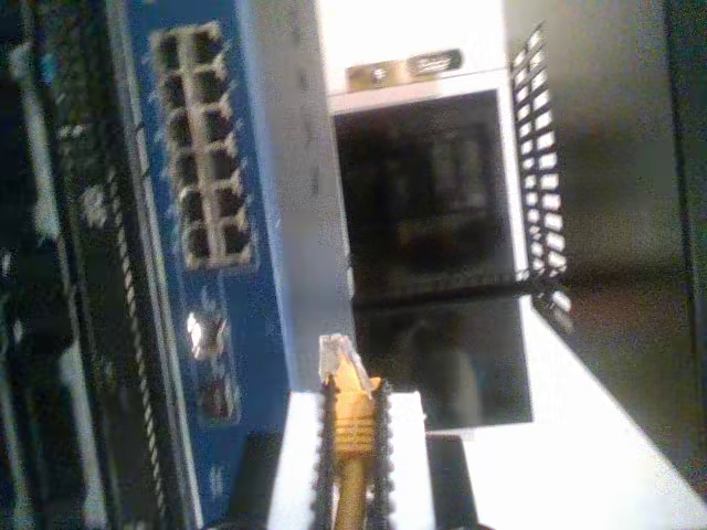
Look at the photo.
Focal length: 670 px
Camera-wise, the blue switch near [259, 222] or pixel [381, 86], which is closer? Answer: The blue switch near [259, 222] sits closer.
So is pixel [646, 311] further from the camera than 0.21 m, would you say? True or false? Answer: true
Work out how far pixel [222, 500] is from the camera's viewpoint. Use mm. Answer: I'd say 271 mm.
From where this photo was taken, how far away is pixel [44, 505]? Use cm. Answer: 26.1 cm.
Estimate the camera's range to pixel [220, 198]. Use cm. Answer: 26.3 cm.
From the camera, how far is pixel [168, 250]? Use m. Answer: Somewhere near 0.265 m.
